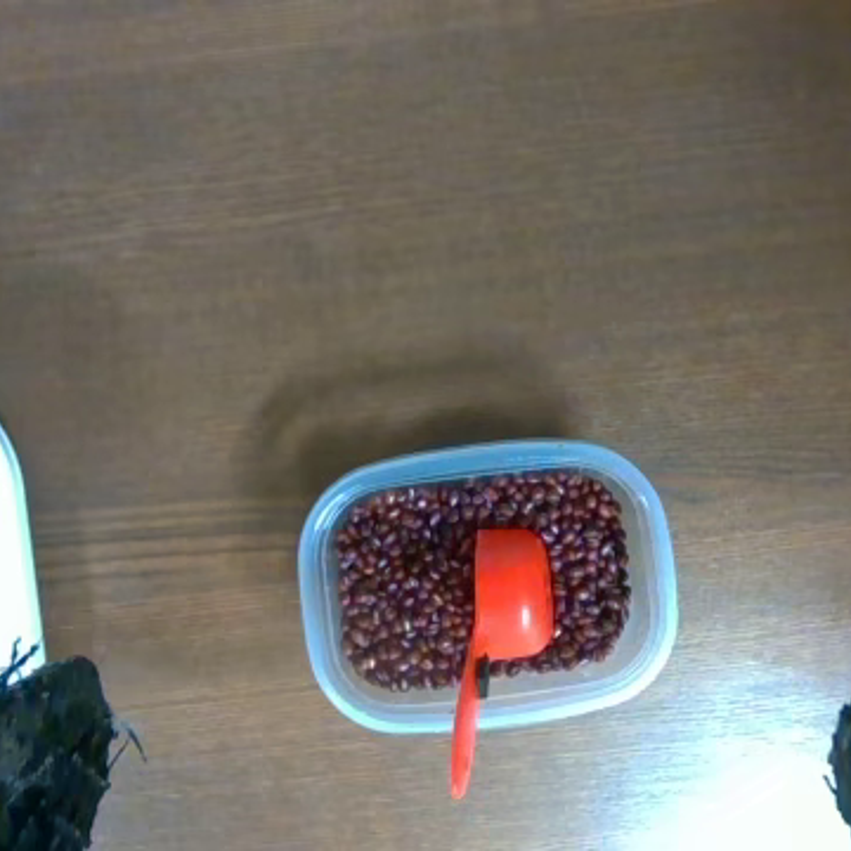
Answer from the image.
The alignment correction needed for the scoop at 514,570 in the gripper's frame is 0.012 m right and 0.125 m down.
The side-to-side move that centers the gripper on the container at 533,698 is 0.021 m right.
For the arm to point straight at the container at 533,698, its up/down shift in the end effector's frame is 0.176 m down.
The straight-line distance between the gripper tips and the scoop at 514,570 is 0.241 m.
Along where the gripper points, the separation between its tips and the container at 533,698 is 0.182 m.
